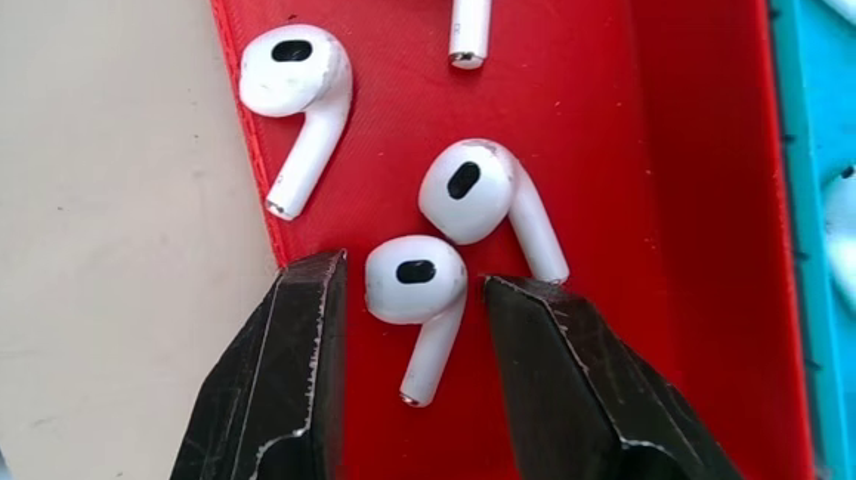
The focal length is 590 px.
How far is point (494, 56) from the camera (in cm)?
10.8
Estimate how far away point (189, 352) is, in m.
0.12
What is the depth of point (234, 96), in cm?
10.6
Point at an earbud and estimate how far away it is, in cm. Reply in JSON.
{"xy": [296, 67], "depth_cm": 9.3}
